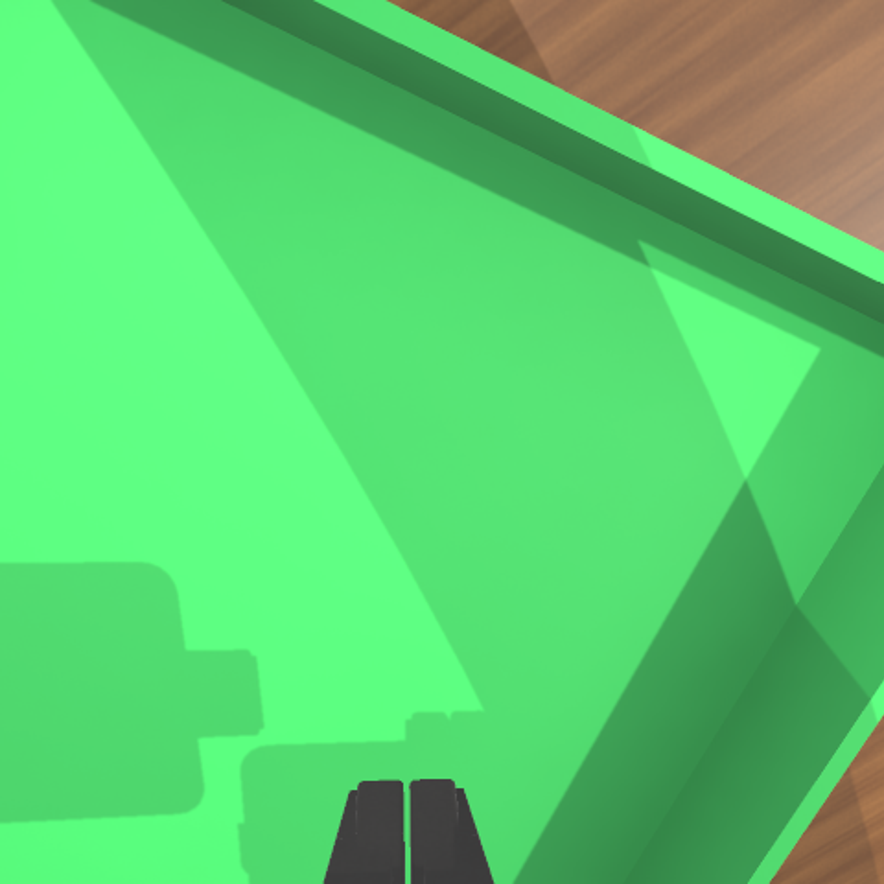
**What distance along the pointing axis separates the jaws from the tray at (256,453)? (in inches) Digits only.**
1.5

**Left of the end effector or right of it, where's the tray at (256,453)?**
left

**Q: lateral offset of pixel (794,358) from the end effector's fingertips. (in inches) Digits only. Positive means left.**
-2.9

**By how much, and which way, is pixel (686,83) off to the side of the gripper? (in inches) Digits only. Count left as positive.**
-2.0

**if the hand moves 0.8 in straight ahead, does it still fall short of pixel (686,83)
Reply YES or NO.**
YES

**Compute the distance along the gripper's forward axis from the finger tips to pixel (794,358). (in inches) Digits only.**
1.6

